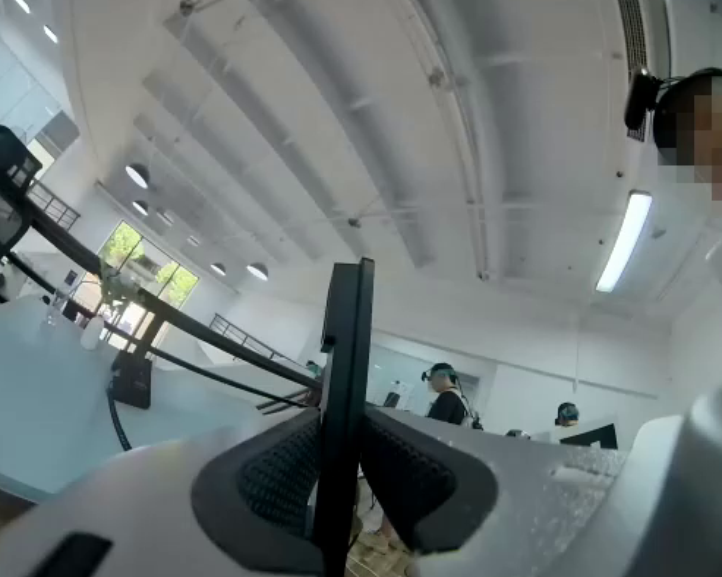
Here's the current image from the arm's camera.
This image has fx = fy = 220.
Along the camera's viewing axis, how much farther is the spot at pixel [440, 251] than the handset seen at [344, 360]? ~3.37 m
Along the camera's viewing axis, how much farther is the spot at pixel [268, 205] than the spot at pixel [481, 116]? ~2.72 m
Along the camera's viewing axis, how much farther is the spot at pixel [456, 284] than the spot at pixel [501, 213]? ~1.25 m
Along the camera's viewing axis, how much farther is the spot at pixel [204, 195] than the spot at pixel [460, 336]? ~1.01 m
